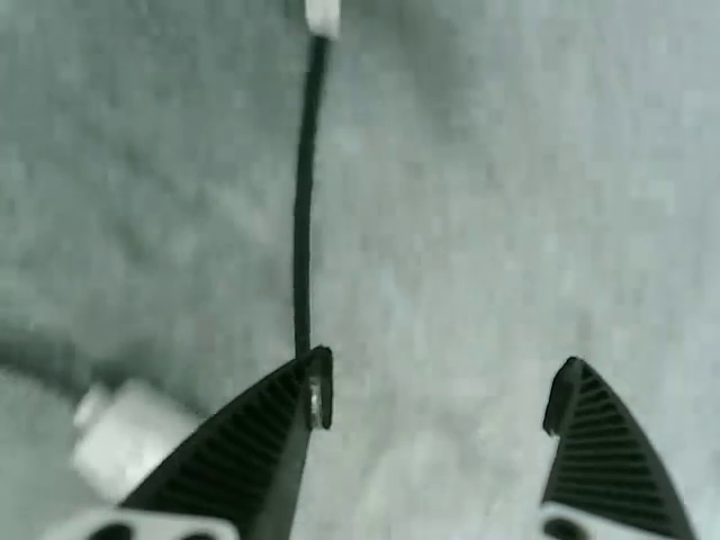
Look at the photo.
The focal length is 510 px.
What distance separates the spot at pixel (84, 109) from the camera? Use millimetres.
165 mm.
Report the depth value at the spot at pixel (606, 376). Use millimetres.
200 mm.
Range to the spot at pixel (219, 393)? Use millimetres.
193 mm.
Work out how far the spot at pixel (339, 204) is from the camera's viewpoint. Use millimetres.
178 mm.
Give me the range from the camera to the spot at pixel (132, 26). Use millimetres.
160 mm.
